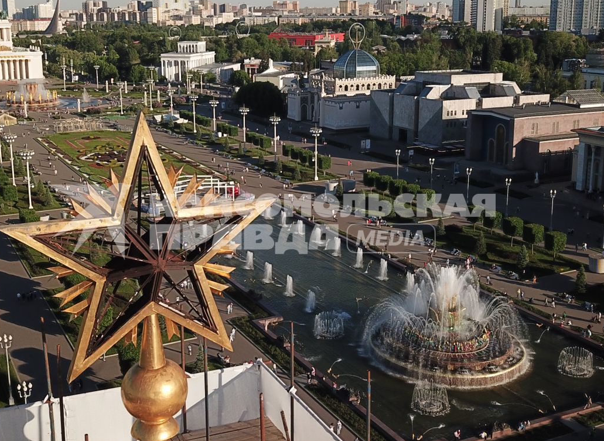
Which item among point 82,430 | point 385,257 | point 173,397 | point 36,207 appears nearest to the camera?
point 173,397

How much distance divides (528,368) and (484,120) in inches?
1644

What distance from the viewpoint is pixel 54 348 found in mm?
31526

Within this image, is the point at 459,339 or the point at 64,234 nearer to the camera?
the point at 64,234

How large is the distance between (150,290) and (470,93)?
2795 inches

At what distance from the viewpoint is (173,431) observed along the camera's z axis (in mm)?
10869

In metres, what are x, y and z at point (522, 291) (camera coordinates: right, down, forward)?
(10.78, 3.48, 39.35)

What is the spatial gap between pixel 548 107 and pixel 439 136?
10.2m

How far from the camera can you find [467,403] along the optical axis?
2849 cm

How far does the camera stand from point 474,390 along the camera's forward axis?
29.6m

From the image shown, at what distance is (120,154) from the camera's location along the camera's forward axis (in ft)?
245

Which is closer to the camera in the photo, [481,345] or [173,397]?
[173,397]

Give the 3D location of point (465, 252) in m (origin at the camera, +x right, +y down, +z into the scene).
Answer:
(9.26, 1.83, 45.43)

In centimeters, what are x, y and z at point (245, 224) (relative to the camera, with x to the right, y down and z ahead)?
(-86, 6, 1201)

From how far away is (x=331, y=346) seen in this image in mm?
33155

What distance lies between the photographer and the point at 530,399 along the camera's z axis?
28.8m

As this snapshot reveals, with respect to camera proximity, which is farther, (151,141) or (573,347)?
(573,347)

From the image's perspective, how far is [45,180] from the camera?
64170mm

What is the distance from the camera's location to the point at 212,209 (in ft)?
38.0

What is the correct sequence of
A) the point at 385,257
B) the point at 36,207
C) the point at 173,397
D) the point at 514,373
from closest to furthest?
the point at 173,397, the point at 514,373, the point at 385,257, the point at 36,207

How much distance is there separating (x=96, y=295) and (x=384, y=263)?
32.3 meters

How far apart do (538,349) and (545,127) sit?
3869cm

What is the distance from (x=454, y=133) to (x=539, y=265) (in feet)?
118
